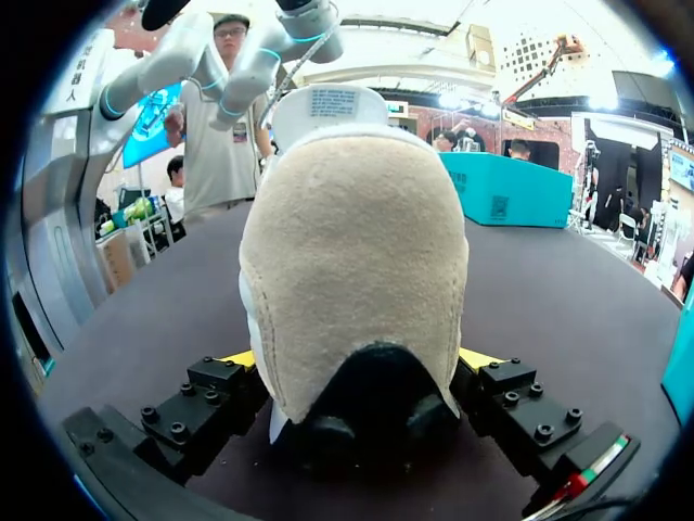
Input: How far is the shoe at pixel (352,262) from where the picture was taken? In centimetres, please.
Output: 5.4 centimetres
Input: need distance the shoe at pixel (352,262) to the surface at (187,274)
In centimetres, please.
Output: 30.6 centimetres
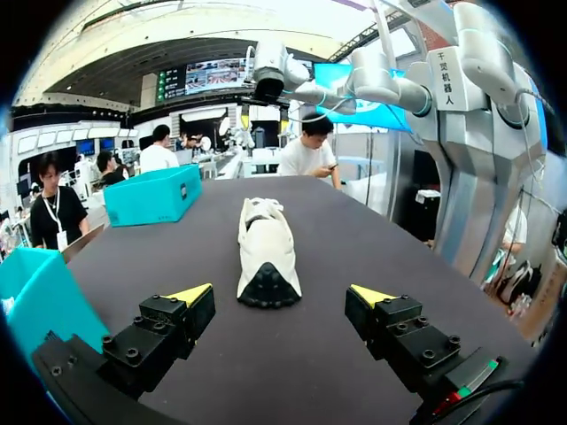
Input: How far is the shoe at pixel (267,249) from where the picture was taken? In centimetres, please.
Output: 21.6 centimetres
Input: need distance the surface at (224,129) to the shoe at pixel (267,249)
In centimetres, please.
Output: 711.0 centimetres
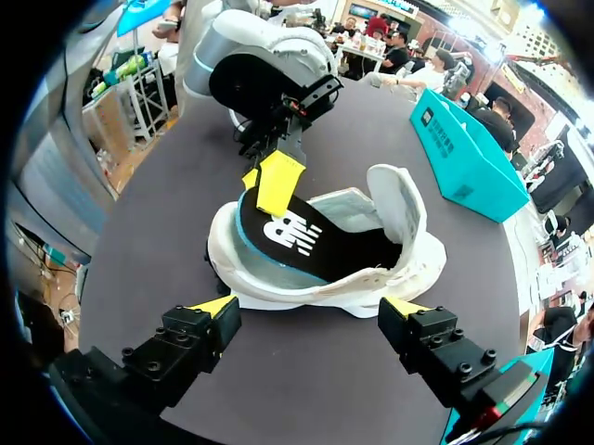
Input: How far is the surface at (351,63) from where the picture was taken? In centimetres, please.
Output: 181.5 centimetres
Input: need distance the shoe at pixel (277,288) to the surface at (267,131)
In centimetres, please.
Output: 14.0 centimetres
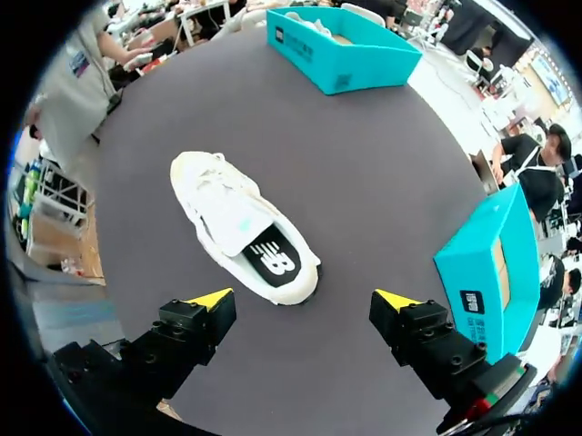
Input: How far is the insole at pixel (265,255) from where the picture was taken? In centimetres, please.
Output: 23.6 centimetres
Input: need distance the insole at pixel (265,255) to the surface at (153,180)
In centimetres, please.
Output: 29.0 centimetres
